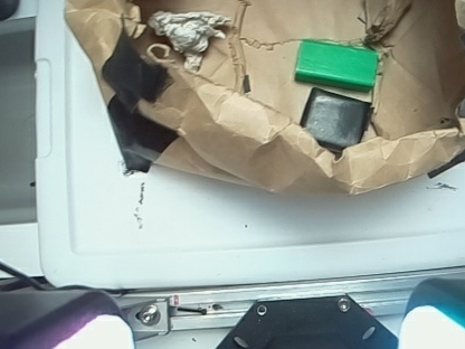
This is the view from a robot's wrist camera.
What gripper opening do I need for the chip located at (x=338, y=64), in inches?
1.3 in.
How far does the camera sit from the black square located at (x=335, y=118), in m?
0.278 m.
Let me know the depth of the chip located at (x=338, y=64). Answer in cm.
28.1 cm.
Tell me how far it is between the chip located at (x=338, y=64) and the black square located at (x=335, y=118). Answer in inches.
1.7 in.
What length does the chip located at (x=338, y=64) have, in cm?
6.2 cm.
